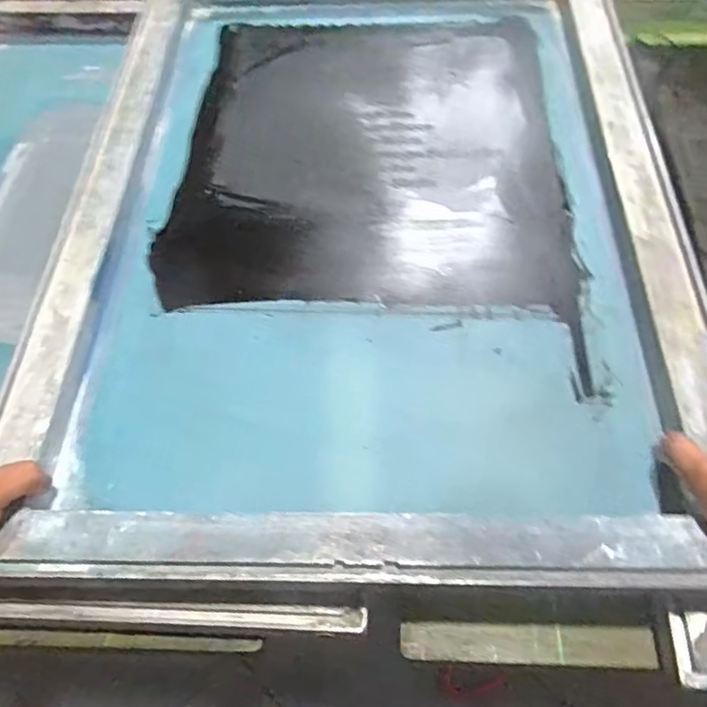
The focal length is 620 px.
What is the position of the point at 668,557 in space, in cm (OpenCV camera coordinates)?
(17.4, 11.3, 33.1)

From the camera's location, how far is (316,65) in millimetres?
660

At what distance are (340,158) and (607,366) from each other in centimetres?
30.1

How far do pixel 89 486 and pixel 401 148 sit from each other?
394 mm

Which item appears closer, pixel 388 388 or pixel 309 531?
pixel 309 531

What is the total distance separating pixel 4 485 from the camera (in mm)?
346

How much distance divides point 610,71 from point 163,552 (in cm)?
56.2

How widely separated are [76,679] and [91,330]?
3.365 feet

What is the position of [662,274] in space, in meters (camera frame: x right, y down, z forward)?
(0.223, -0.055, 0.455)

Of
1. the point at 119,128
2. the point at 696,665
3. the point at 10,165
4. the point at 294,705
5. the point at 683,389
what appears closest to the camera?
the point at 696,665

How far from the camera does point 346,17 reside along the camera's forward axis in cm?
71.1

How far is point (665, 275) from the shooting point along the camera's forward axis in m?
0.45

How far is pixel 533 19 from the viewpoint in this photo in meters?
0.68

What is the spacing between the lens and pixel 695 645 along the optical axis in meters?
0.34

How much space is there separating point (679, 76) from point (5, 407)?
716 millimetres

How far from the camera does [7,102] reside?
2.300 ft

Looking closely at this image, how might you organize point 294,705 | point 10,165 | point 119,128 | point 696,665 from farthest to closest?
point 294,705 > point 10,165 > point 119,128 > point 696,665

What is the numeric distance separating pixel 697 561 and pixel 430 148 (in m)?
0.41

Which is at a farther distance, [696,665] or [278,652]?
[278,652]

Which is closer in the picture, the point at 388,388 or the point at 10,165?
the point at 388,388

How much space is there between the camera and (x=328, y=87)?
638 mm

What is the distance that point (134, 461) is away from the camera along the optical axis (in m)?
0.41

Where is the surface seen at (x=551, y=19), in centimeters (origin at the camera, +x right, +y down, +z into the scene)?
(20.3, -33.8, 67.4)
